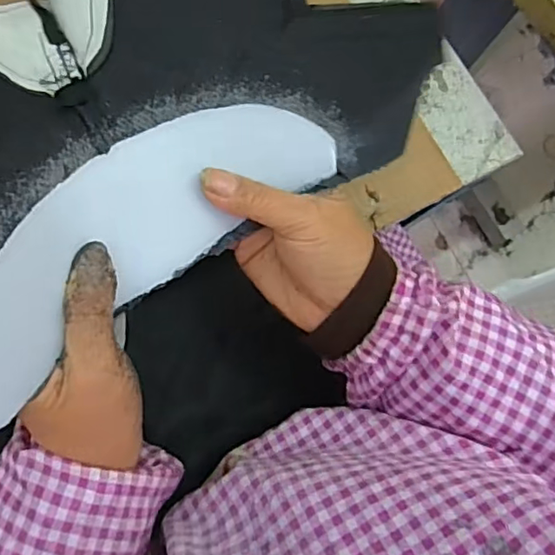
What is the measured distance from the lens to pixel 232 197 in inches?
11.46

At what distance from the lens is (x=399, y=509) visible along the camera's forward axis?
27.3cm

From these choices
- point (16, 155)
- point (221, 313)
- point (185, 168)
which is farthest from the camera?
point (221, 313)

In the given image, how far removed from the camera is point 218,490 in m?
0.32

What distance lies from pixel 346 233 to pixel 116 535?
0.584 ft

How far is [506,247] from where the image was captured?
1.17 meters

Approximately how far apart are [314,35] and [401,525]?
0.762ft

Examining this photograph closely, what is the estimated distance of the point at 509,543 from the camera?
0.801ft

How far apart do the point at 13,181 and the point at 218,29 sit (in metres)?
0.13

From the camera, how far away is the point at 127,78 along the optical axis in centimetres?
27.1

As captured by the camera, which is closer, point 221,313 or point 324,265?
point 324,265

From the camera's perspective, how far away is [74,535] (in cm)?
27.5

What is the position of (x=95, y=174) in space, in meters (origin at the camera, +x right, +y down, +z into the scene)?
(-0.090, -0.053, 0.266)

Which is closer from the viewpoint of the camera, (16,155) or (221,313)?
(16,155)

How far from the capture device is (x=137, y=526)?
0.973 ft

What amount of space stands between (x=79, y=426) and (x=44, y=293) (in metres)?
0.06

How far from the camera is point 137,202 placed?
0.928 ft

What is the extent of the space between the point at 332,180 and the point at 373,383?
0.11 metres

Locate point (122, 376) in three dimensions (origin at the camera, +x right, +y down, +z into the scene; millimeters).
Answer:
(-73, 41, 271)

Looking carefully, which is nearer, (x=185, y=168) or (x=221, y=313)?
(x=185, y=168)

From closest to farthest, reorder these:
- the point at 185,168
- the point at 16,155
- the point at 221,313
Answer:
the point at 16,155 → the point at 185,168 → the point at 221,313

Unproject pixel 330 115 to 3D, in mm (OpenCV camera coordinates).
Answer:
(28, -91, 296)

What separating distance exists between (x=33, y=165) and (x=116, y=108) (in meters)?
0.05
